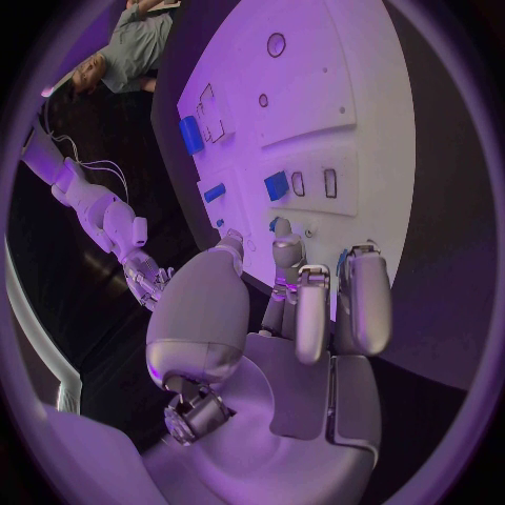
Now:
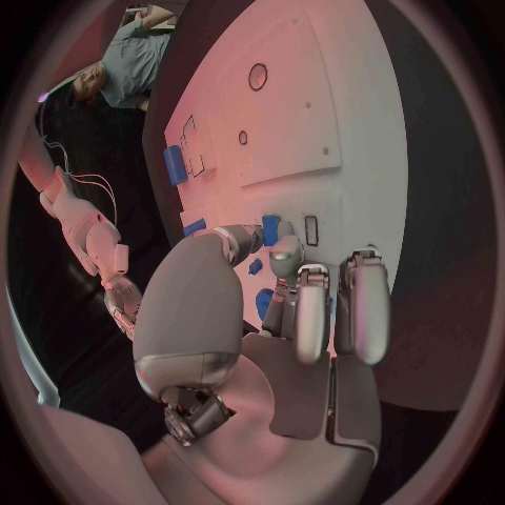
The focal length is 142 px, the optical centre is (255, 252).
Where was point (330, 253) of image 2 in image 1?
[348, 205]
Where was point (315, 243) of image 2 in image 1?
[333, 195]
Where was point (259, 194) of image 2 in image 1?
[279, 152]
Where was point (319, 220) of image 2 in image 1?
[337, 173]
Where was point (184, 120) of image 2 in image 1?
[200, 90]
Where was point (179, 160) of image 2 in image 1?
[195, 129]
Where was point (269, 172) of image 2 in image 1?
[290, 130]
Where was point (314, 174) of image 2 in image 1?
[331, 131]
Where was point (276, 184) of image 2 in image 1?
[296, 142]
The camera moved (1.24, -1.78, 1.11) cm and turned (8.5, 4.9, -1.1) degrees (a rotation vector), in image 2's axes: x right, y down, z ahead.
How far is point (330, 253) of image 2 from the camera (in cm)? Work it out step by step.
Match in image 1: (348, 205)
Lens distortion: too large to triangulate
Depth ≈ 11.9 cm
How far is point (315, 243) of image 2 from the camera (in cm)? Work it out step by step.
Match in image 1: (333, 195)
Lens distortion: too large to triangulate
Depth ≈ 12.7 cm
